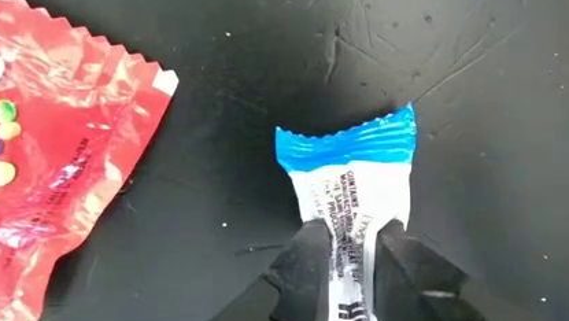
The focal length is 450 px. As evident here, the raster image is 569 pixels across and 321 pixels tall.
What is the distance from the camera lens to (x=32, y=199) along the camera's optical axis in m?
0.101

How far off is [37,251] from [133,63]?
49 millimetres

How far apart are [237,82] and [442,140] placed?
2.07 inches

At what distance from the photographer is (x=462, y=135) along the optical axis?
110 mm

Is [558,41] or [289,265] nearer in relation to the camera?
[289,265]

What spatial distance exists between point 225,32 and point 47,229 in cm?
6.2

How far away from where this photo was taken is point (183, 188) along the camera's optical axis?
11.3 cm

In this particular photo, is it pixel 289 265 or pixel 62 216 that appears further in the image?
pixel 62 216

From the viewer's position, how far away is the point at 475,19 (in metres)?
0.103

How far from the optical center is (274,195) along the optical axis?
11.4 centimetres

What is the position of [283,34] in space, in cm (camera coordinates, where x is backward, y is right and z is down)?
(-10.4, 0.0, -2.9)

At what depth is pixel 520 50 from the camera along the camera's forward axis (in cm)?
10.5

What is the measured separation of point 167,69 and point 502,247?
3.88 inches

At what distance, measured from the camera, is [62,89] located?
9.6cm

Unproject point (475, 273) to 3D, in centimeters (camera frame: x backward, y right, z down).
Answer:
(-12.0, 5.3, 3.1)

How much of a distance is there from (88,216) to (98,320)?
0.034 metres

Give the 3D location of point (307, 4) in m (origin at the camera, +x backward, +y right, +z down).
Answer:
(-0.102, 0.005, -0.036)

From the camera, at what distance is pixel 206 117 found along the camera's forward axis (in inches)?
4.28

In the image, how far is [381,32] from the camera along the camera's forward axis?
10.4 centimetres

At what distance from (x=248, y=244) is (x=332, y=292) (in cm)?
2.5
